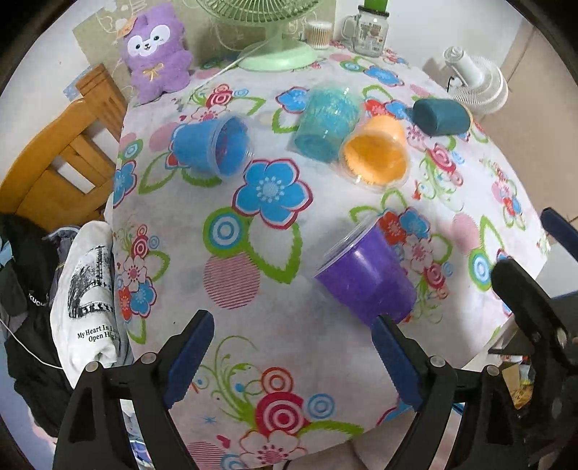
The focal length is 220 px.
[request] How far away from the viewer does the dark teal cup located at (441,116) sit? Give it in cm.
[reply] About 22.6cm.
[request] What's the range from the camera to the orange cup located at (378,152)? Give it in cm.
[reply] About 20.8cm.
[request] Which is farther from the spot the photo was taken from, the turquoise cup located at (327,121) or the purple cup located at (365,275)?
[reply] The turquoise cup.
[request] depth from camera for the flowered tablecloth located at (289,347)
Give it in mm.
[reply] About 191mm.
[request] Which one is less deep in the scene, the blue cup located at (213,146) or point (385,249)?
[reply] Point (385,249).
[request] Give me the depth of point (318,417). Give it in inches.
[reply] About 6.6in.
